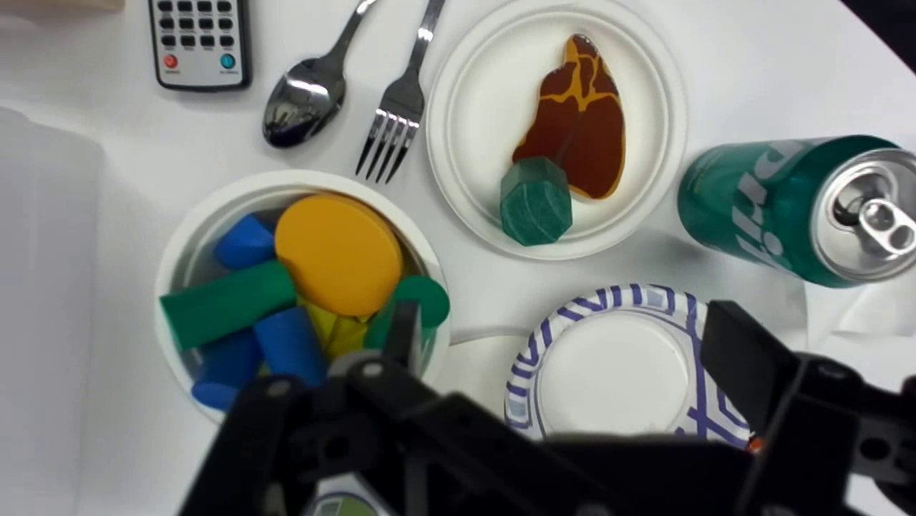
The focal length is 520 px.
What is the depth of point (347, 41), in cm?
30.0
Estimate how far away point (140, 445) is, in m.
0.35
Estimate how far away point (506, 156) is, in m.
0.31
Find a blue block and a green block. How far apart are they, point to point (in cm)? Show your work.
Blue block: at (243, 251), depth: about 28.1 cm
Green block: at (535, 199), depth: about 27.0 cm
Difference in the image plane: about 15.7 cm
Depth difference = 28.1 - 27.0 = 1.1 cm
Total distance = sqrt(difference in the image plane^2 + depth difference^2) = sqrt(15.7^2 + 1.1^2) = 15.7 cm
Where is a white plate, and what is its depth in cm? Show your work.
Pixel: (501, 61)
Opposite edges: (426, 130), (685, 130)
Span in pixels = 685 - 426 = 259 px
True span: about 15.0 cm
Distance = focal length * true span / span in pixels = 520 * 15.0 / 259 = 30.1 cm
